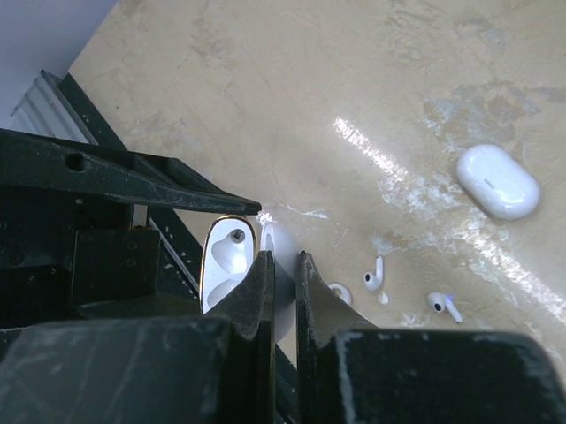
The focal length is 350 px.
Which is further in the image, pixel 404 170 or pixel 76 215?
pixel 404 170

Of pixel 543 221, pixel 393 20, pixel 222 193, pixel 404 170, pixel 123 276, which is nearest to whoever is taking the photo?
pixel 222 193

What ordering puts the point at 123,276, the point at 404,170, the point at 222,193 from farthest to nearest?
the point at 404,170
the point at 123,276
the point at 222,193

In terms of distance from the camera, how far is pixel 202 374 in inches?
1.23

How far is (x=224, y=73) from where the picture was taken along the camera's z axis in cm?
42.3

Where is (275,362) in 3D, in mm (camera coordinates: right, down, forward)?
(-14, 143, 340)

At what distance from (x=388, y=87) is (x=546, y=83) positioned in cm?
12.9

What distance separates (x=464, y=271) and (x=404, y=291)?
0.05 meters

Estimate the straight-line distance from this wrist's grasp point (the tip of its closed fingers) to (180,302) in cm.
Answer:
8.2

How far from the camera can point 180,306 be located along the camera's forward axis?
18.9 centimetres

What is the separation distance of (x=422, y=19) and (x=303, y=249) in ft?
0.83

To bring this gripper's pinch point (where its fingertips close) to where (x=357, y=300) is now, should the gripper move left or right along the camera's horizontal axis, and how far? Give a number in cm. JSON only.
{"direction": "right", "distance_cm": 6.3}

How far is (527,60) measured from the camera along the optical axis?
0.29 meters

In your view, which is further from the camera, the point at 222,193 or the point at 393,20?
the point at 393,20

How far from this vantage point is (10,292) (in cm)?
15.7

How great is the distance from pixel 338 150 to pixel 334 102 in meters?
0.05

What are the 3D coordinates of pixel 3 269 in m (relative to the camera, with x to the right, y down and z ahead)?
(-0.128, 0.023, 0.153)

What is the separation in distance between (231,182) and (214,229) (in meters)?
0.24

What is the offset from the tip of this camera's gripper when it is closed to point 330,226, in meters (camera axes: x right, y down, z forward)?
(0.041, -0.009, 0.190)

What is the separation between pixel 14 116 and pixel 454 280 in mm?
709

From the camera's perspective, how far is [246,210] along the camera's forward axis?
0.16 metres

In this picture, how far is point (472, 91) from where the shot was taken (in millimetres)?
307

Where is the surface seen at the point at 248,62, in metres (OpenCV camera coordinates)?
(-0.050, -0.184, 0.411)

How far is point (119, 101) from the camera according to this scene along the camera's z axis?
0.49m

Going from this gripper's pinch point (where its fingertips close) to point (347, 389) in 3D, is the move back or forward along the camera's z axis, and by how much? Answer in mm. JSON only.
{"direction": "back", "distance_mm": 117}

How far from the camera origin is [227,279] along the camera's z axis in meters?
0.16

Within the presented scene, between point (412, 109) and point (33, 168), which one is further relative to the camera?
point (412, 109)
